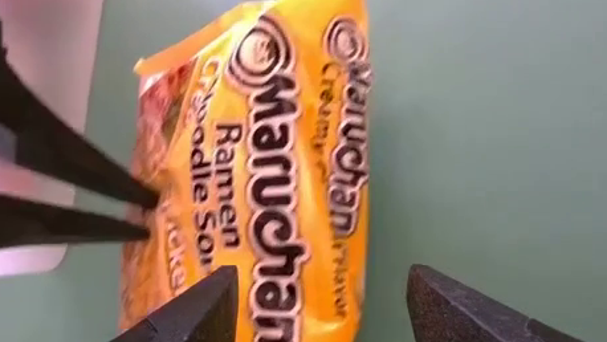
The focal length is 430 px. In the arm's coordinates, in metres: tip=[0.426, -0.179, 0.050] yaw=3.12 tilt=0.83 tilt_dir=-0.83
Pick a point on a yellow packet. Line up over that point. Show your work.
Yellow packet: at (252, 157)
Spot straight below the gripper: (338, 290)
Offset right in the image ≈ -0.020 m
Offset up in the image ≈ 0.037 m
Image right, in the arm's axes = (cos(yaw), sin(yaw)) = (cos(3.12), sin(3.12)) = (-1.000, 0.022)
Image up, in the arm's axes = (-sin(yaw), cos(yaw)) = (-0.022, -1.000)
Move = offset right · image right + offset up · image up = -0.020 · (-1.000, 0.022) + 0.037 · (-0.022, -1.000) = (0.019, -0.037) m
Goal = tip + move = (0.426, -0.179) + (0.019, -0.037) = (0.445, -0.216) m
Distance to move = √(0.019² + (-0.037)²) = 0.042 m
Lined up to begin with (within 0.02 m)? 0.042 ≥ 0.02, so no
